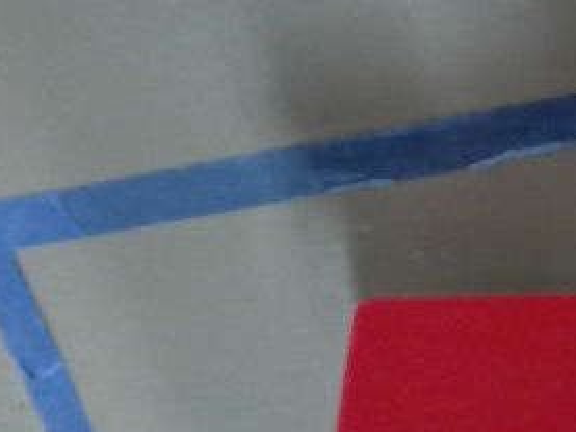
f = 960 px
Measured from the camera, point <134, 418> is 20.2 centimeters away.
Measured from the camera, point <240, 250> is 17.9 centimeters away.
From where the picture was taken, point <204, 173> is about 17.4 centimeters away.
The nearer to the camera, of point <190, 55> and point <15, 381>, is point <190, 55>.
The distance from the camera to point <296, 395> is 19.1 centimeters.
